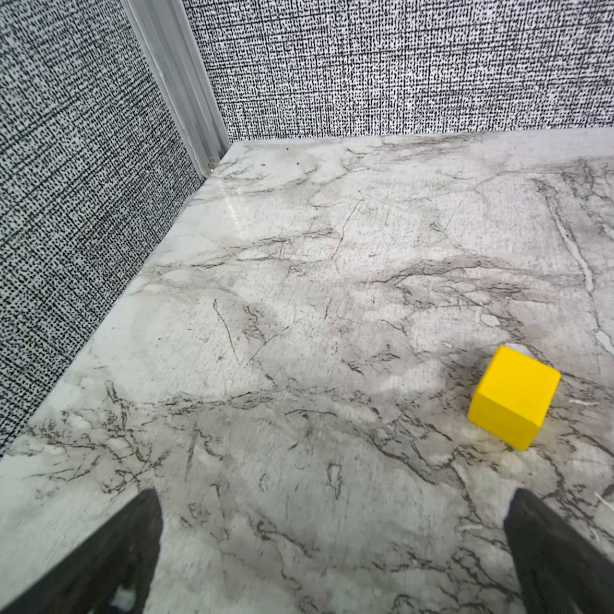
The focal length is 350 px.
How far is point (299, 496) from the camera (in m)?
0.17
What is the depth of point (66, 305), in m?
0.32
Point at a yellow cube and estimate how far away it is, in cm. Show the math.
Location: (516, 388)
Endpoints: (495, 435), (533, 359)
Apparent size = √((533 - 495)² + (435 - 359)²) = 85 px
Actual size ≈ 3.9 cm
Distance = focal length × actual size / apparent size = 350 × 3.9 / 85 = 16.1 cm
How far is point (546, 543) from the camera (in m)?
0.07
